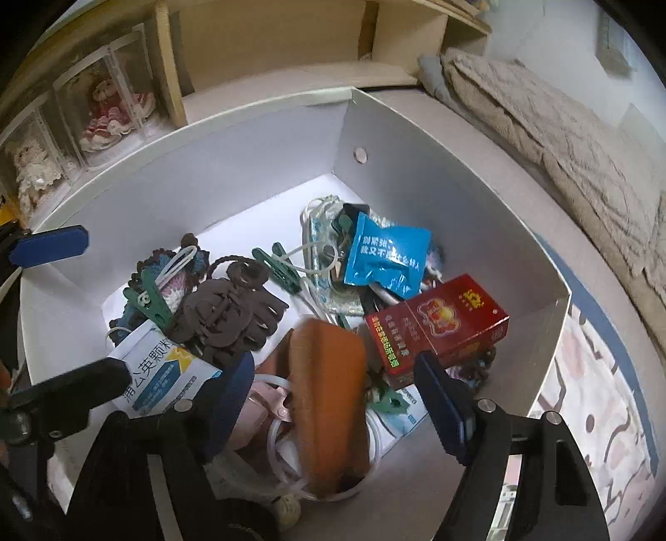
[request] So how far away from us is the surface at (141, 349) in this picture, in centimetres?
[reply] 13.2cm
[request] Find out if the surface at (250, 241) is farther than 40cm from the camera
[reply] no
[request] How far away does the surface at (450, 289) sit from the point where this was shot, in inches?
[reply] 6.8in
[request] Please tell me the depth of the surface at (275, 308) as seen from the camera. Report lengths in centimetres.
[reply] 18.2cm
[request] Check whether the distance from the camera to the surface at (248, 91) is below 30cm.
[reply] no
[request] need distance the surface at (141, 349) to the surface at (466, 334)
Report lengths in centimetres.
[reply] 21.1cm
